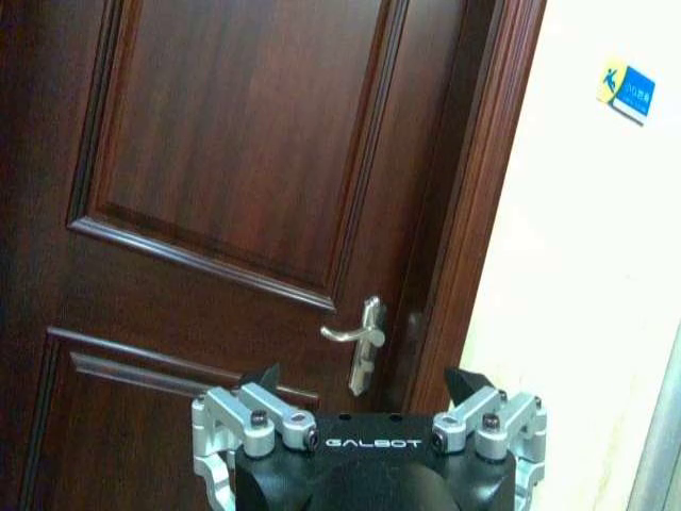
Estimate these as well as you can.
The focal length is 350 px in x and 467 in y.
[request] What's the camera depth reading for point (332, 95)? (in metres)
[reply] roughly 0.588 m
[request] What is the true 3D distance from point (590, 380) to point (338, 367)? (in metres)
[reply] roughly 0.474 m
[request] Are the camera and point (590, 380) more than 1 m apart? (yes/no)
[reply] no
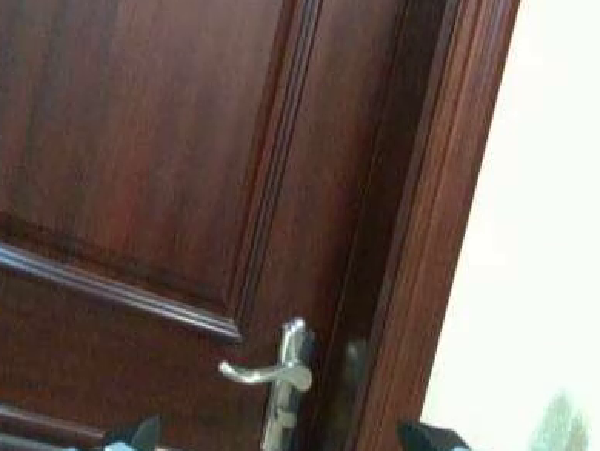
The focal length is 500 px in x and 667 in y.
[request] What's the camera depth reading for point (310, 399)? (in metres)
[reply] roughly 0.626 m
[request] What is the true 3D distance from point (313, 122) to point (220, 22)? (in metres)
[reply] roughly 0.142 m
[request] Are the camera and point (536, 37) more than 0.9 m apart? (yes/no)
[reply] no
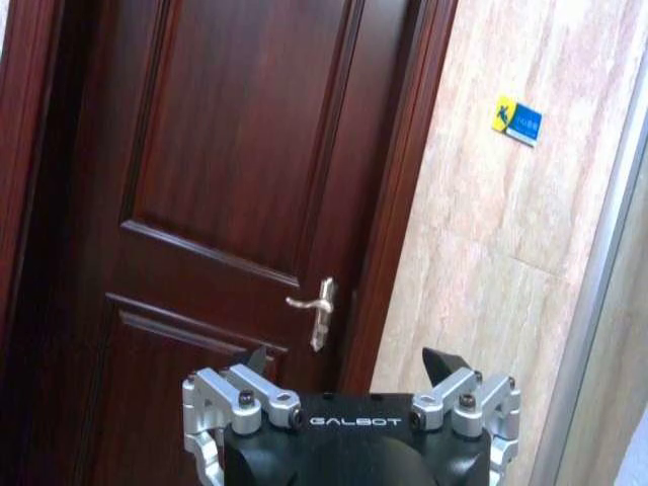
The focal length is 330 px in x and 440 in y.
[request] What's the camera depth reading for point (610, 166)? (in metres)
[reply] roughly 0.815 m
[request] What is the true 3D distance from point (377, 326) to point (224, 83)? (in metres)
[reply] roughly 0.543 m
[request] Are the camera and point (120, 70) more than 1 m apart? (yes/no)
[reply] no
